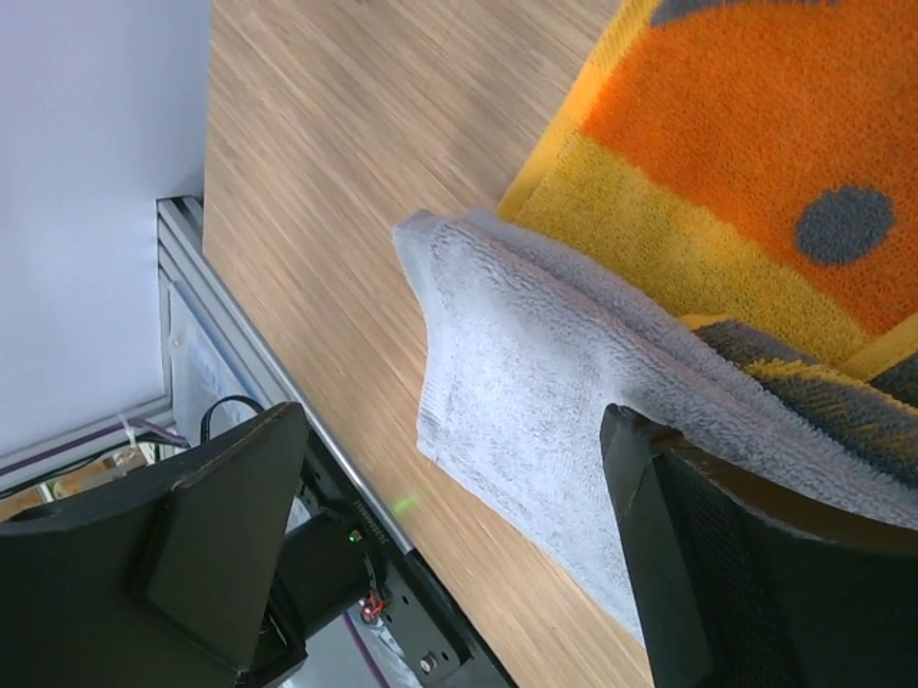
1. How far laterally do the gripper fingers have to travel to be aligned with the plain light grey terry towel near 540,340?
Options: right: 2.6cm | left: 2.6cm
right: 2.6cm
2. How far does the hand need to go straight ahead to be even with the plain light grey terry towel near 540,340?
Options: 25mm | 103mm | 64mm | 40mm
25mm
